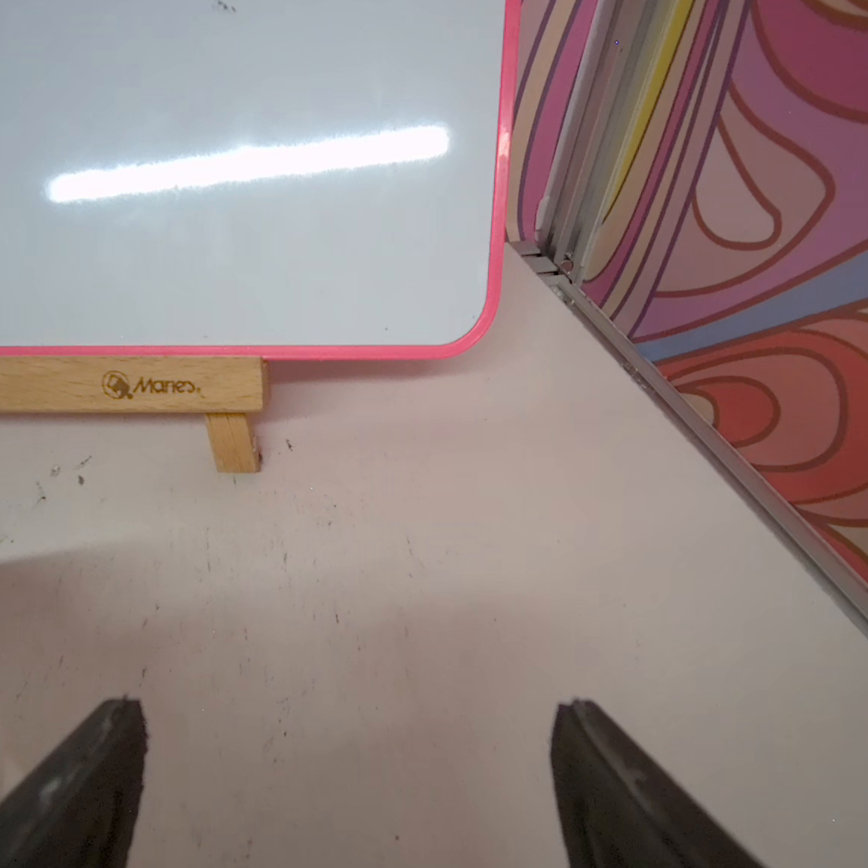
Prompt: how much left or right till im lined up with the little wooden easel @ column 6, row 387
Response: Roughly 137mm left.

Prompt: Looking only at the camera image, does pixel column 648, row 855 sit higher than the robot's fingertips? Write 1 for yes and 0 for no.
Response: 0.

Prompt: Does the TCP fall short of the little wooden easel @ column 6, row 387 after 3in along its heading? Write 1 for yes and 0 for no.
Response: 1

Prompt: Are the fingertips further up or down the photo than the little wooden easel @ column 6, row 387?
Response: In the photo, the fingertips appear further down.

